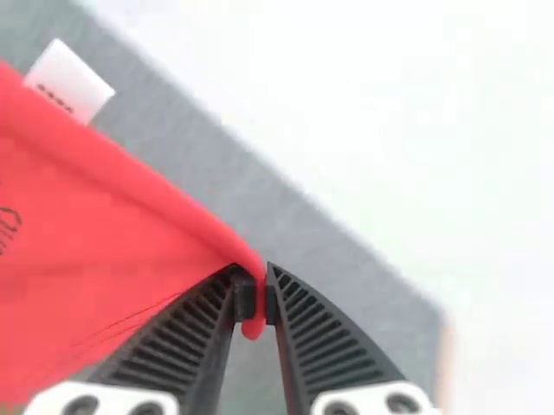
(1) Tell me how far it is between the point at <158, 102> and the point at <516, 388>.
(A) 622 millimeters (B) 329 millimeters (C) 1177 millimeters (D) 2227 millimeters
Solution: A
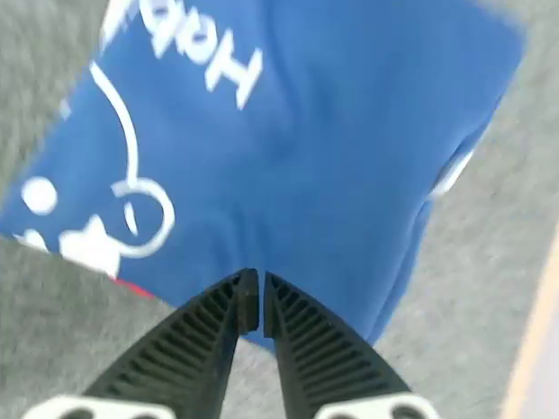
(2) Tell me how far it is between the point at <536, 309> and the blue shirt at <294, 147>.
(A) 304 millimeters (B) 161 millimeters
Solution: A
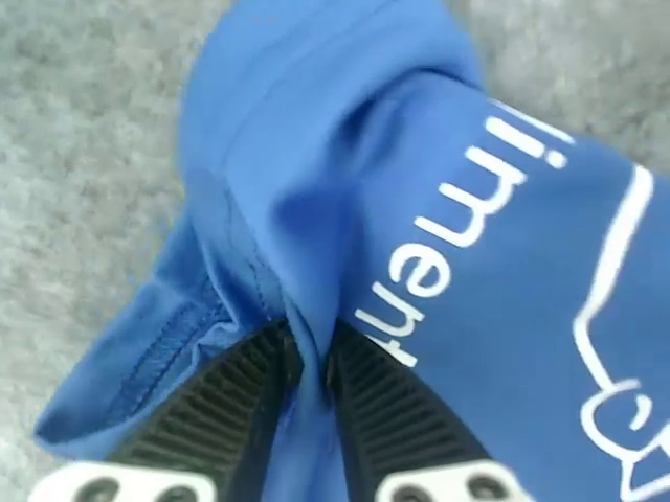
(3) Tell me how far it is between the point at <337, 47> and the blue shirt at <471, 209>.
(A) 16 millimeters (B) 26 millimeters (C) 71 millimeters (D) 43 millimeters
Solution: D
